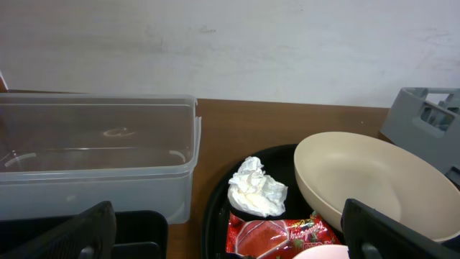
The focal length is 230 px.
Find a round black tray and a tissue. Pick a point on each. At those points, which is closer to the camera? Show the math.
Round black tray: pixel (277, 157), depth ≈ 41.1 cm
Tissue: pixel (257, 193), depth ≈ 29.7 cm
Depths: 29.7 < 41.1
Closer to the camera: tissue
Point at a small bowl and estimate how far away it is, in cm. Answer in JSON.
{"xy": [352, 165], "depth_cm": 39.3}
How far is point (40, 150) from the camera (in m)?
0.38
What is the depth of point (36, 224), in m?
0.23
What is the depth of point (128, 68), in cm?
58.6
